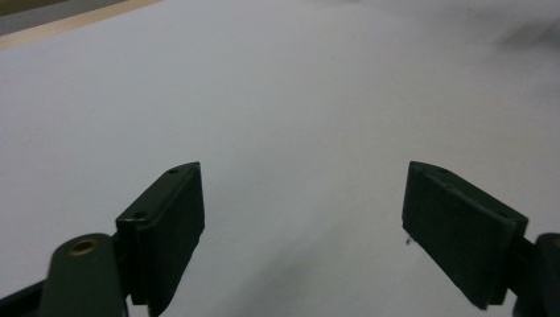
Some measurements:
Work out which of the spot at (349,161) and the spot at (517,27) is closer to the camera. It looks like the spot at (349,161) is nearer.
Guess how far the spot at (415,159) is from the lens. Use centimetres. Looks like 19.0 cm.
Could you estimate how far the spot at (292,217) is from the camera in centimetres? Depth: 16.2 cm.
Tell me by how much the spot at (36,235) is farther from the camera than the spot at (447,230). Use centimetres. Around 7.6 cm deeper.
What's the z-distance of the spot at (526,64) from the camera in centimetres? Estimated at 26.7 cm.
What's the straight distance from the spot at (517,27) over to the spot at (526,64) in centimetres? About 8.2 cm apart.
